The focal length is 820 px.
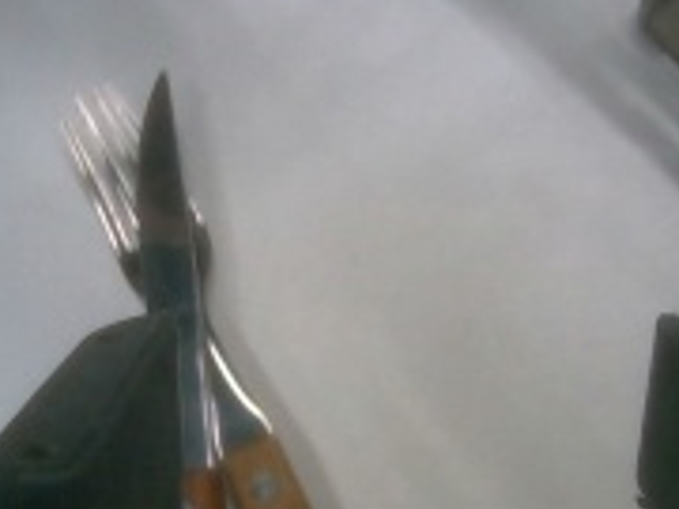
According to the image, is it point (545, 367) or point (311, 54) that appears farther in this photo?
point (311, 54)

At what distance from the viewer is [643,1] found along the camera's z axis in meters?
0.213

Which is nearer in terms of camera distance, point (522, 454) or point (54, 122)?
point (522, 454)

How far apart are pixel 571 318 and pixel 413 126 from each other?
66 mm

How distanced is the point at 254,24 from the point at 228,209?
61 millimetres

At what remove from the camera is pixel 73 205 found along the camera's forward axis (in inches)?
8.81

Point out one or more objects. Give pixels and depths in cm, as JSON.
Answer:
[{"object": "fork", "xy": [269, 465], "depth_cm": 17.1}, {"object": "knife", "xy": [164, 216], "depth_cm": 20.7}]

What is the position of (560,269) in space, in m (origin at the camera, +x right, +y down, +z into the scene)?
(0.052, 0.004, 0.194)

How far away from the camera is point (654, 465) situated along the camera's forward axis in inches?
3.79

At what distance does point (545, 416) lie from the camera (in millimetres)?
179

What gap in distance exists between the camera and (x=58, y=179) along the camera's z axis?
0.228 metres

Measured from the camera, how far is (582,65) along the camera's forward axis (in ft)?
0.715

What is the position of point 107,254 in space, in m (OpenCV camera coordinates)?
(-0.061, 0.000, 0.215)

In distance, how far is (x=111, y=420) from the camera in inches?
2.93

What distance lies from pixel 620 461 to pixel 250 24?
15.6cm

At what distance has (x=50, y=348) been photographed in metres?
0.205

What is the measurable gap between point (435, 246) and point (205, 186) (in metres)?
0.064

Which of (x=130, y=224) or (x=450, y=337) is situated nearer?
(x=450, y=337)
